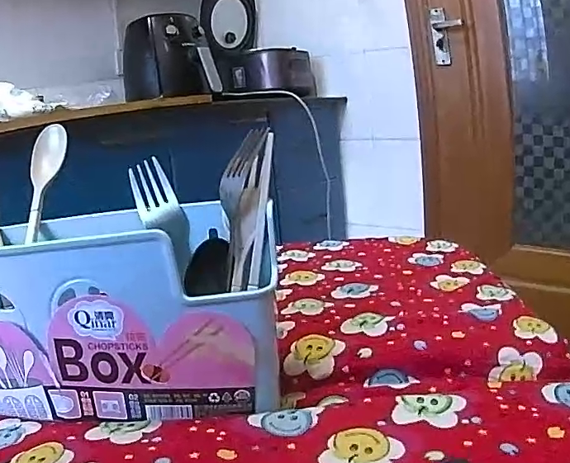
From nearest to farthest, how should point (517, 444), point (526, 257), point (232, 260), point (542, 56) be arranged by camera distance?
point (517, 444)
point (232, 260)
point (542, 56)
point (526, 257)

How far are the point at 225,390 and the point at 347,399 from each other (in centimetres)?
7.7

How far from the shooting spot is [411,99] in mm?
1538

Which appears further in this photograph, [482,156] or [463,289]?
[482,156]

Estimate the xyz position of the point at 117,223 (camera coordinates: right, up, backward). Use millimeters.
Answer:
(-100, 7, -294)

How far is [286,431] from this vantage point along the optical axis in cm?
23.5

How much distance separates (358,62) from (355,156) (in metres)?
0.32

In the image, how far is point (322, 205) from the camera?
5.322ft

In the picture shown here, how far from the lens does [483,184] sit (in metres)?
1.45

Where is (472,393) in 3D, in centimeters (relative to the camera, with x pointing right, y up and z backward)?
(10.4, -8.3, -25.1)

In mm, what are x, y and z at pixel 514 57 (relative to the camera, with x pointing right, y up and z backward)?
(667, 523, -1307)

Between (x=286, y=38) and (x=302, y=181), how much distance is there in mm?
578

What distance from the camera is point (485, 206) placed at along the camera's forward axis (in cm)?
145.9

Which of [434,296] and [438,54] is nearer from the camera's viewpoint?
[434,296]

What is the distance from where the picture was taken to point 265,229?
27.9 cm

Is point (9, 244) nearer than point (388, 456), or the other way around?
point (388, 456)

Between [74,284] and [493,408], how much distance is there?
224 millimetres

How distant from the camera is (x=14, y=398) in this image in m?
0.26

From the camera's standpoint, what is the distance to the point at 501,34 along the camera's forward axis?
1304mm

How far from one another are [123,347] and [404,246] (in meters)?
0.37

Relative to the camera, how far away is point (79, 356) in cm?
24.7

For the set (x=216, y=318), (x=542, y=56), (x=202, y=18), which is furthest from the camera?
(x=202, y=18)

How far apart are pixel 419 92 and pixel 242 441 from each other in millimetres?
1442
